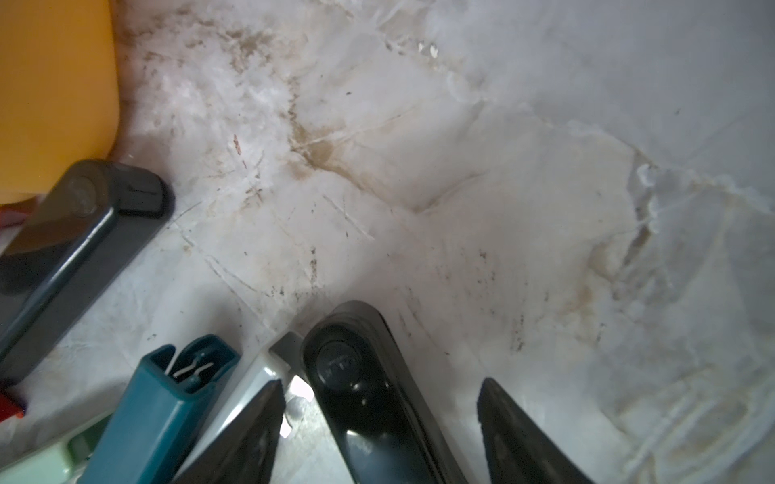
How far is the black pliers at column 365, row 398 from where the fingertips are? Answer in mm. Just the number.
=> 8
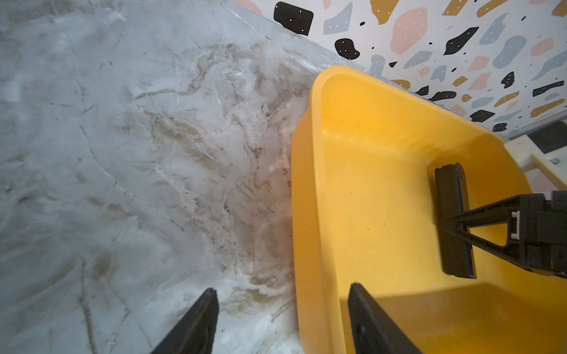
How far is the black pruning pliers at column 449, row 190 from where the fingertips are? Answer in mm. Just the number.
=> 274
